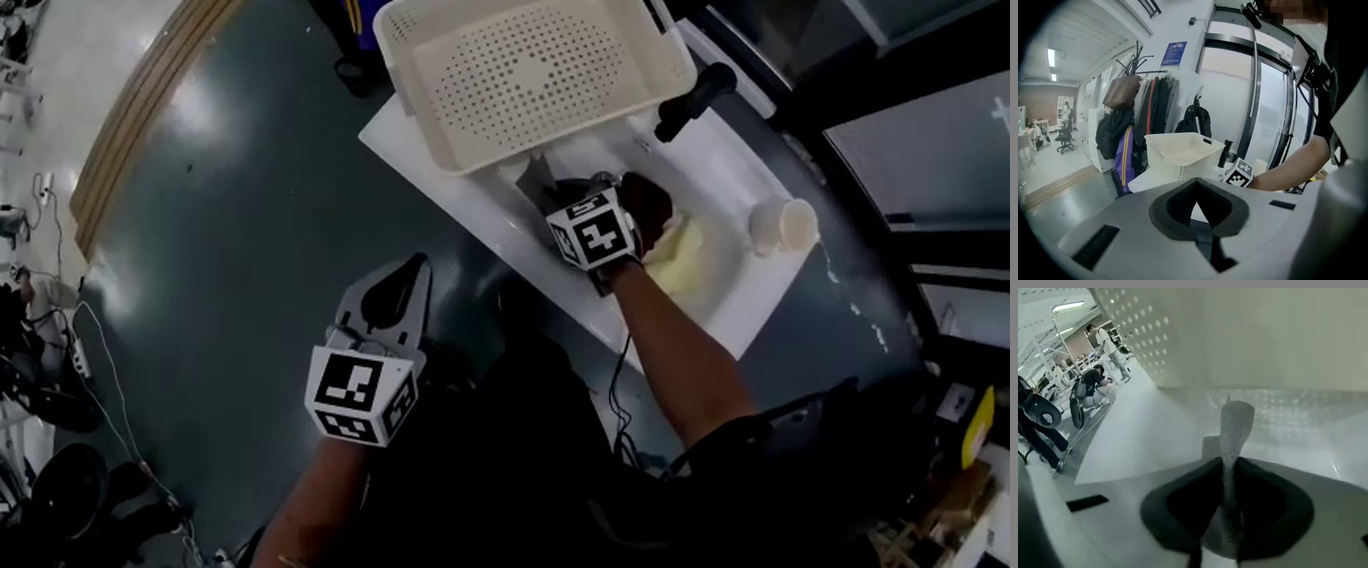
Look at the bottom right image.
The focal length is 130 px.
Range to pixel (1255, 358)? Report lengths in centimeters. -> It's roughly 7.5 cm from the lens.
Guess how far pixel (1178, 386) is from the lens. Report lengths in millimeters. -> 148 mm.
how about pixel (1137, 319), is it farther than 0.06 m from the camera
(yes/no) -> Yes
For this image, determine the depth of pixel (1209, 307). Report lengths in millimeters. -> About 59 mm.
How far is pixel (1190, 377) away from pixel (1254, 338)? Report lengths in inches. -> About 2.9 in apart.
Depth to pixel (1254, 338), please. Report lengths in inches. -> 2.5 in.
